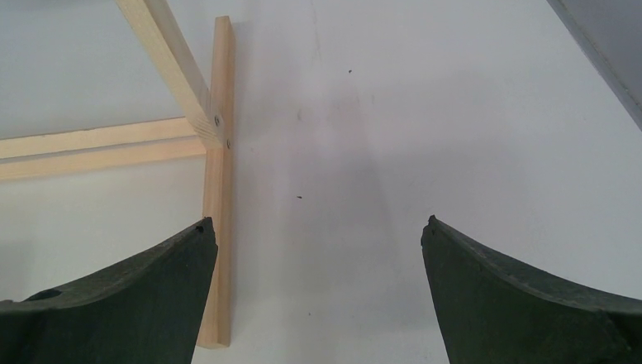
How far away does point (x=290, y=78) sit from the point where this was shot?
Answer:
30.8 cm from the camera.
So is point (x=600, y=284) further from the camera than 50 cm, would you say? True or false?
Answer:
false
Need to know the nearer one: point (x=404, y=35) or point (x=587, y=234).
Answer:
Point (x=587, y=234) sits closer.
